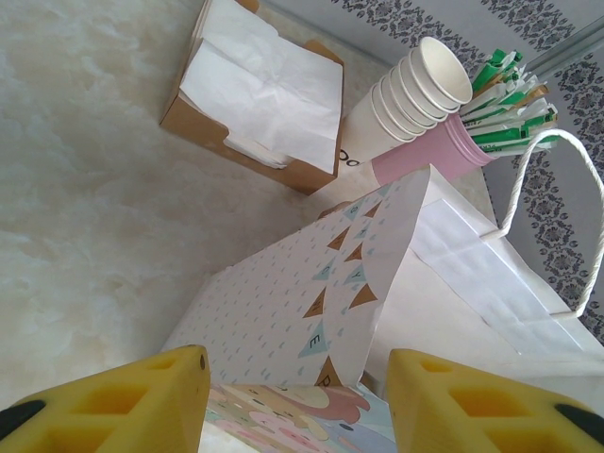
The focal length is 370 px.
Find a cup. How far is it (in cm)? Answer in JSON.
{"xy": [439, 70], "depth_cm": 42.6}
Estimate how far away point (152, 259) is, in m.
0.355
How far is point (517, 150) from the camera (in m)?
0.475
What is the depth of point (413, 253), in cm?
22.8
